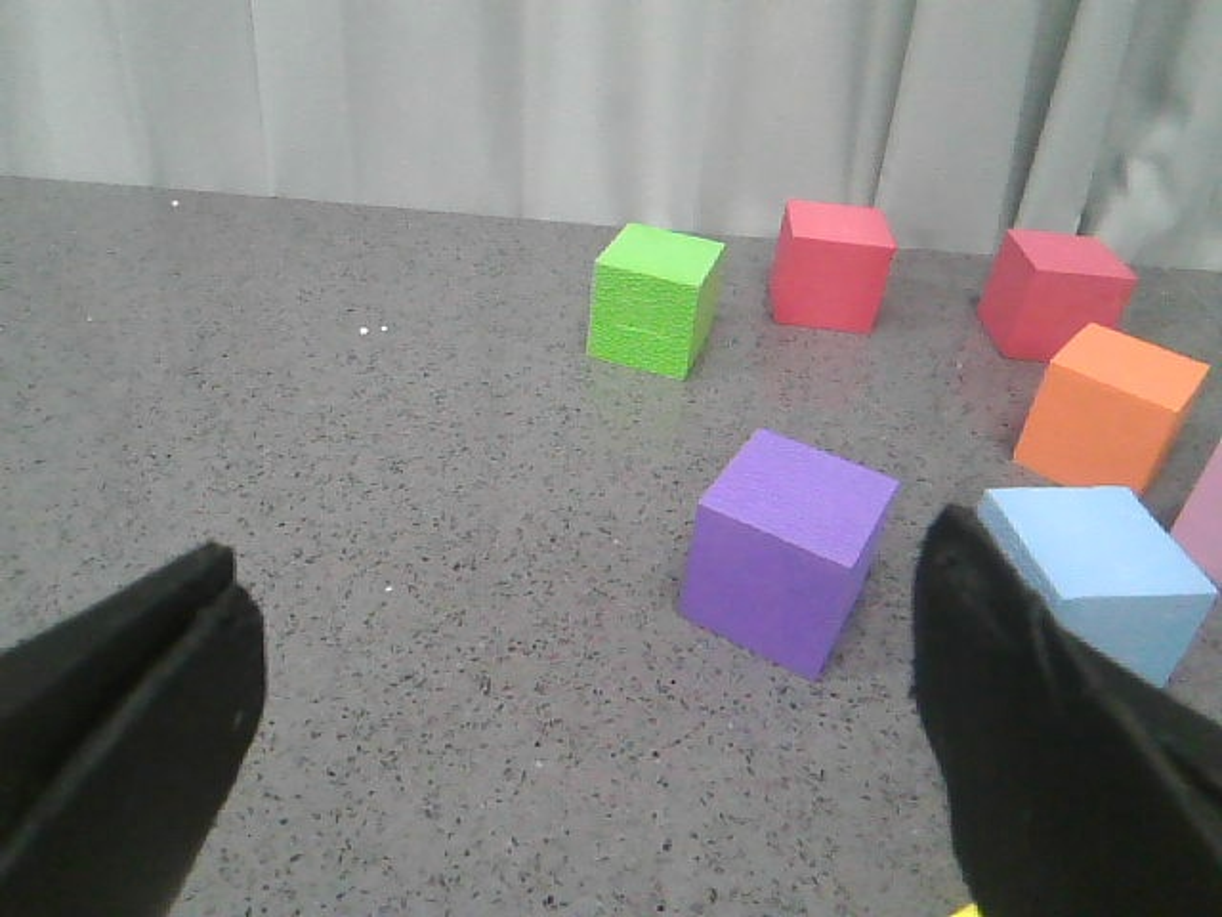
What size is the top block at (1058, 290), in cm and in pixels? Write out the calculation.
Actual span ≈ 8.1 cm
Edges: (1034, 359), (1078, 237)
Apparent span = √((1078 − 1034)² + (359 − 237)²) = 130 px
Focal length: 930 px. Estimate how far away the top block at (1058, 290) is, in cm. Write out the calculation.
Distance = focal length × actual span ÷ apparent span = 930 × 8.1 ÷ 130 = 57.9 cm
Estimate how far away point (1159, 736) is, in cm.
6.8
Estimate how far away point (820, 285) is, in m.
0.58
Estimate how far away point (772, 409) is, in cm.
51.5
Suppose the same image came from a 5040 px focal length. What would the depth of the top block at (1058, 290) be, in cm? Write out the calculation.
Distance = focal length × actual span ÷ apparent span = 5040 × 8.1 ÷ 130 = 314.0 cm
